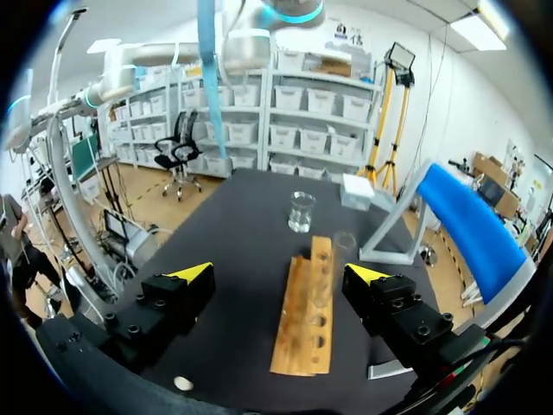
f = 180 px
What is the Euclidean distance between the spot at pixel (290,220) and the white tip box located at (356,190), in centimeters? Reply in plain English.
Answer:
From the spot at pixel (290,220) to the white tip box located at (356,190) it is 25.7 cm.
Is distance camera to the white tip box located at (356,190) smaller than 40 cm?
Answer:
no
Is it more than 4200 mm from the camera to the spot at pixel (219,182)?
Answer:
no
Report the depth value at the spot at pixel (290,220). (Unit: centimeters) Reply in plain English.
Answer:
From where the picture was taken, the spot at pixel (290,220) is about 47.7 cm away.
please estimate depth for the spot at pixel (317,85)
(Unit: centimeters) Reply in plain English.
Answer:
Looking through the camera, the spot at pixel (317,85) is about 180.8 cm away.
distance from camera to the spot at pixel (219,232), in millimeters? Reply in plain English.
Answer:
From the lens, the spot at pixel (219,232) is about 448 mm away.
